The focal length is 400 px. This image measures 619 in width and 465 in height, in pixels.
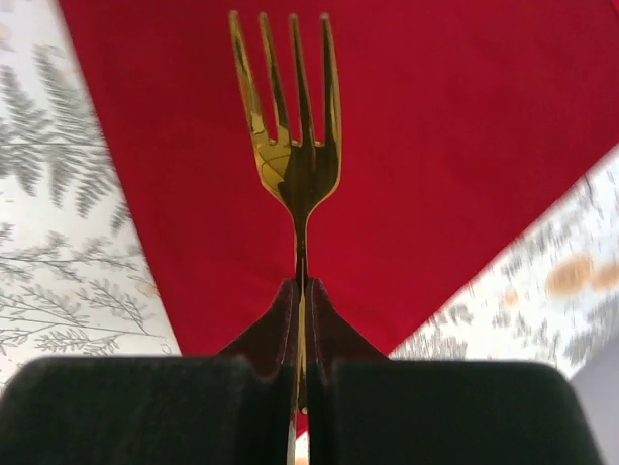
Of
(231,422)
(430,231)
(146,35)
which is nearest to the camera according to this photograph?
(231,422)

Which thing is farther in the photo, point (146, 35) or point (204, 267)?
point (204, 267)

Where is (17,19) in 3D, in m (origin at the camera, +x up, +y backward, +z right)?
(0.087, -0.162, -0.120)

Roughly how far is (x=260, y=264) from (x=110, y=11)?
0.491 feet

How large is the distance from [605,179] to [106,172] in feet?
1.037

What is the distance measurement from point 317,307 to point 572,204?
25.3 centimetres

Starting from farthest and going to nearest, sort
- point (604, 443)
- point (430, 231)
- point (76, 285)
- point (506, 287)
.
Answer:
1. point (604, 443)
2. point (506, 287)
3. point (430, 231)
4. point (76, 285)

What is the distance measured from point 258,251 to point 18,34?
152mm

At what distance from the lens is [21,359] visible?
250 millimetres

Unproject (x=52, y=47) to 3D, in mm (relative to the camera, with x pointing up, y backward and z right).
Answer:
(80, -169, -111)

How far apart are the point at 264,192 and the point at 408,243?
10.4cm

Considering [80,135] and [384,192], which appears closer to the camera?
[80,135]

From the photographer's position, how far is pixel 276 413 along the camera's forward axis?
0.051 metres

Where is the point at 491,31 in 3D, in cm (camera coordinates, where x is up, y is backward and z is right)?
(10.3, -20.3, 9.3)

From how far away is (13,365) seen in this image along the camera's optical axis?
25.1 cm

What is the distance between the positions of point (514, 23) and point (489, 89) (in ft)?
0.108

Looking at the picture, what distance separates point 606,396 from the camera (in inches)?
15.60

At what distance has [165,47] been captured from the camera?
17.7cm

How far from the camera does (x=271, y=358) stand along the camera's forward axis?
0.246 feet

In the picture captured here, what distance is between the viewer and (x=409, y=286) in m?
0.285

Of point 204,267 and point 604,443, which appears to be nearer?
point 204,267

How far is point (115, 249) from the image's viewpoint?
0.736 feet

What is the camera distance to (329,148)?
0.110 m
